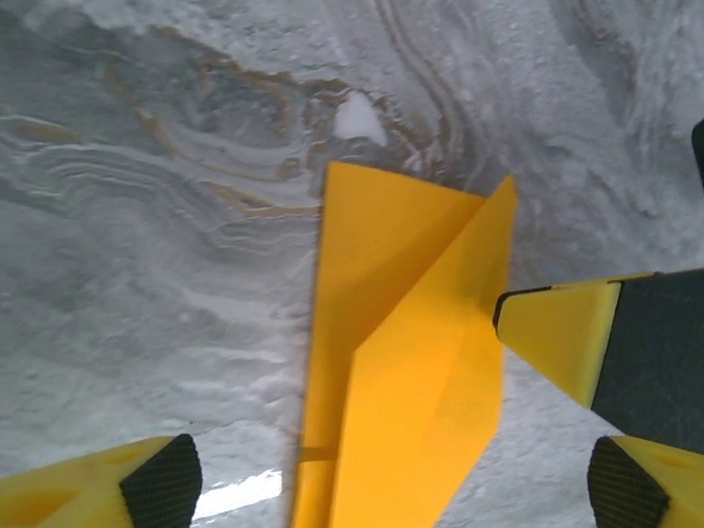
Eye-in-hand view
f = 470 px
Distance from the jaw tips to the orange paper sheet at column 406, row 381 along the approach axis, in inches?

2.8

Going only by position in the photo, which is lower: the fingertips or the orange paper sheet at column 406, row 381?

The fingertips.

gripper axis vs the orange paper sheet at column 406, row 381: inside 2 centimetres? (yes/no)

No.

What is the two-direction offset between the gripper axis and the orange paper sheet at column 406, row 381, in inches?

right by 0.2 and down by 1.4

